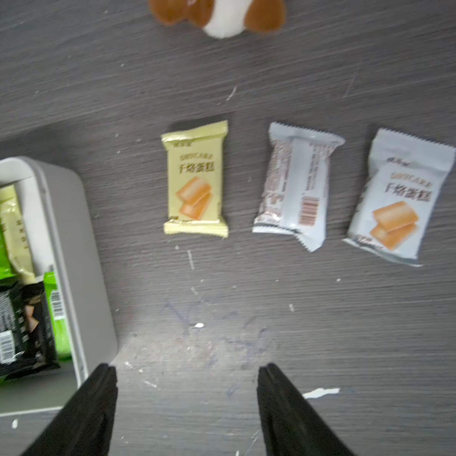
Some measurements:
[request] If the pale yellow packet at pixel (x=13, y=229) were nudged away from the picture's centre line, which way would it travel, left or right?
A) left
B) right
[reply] A
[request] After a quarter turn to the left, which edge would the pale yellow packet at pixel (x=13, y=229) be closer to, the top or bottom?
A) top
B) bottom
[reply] B
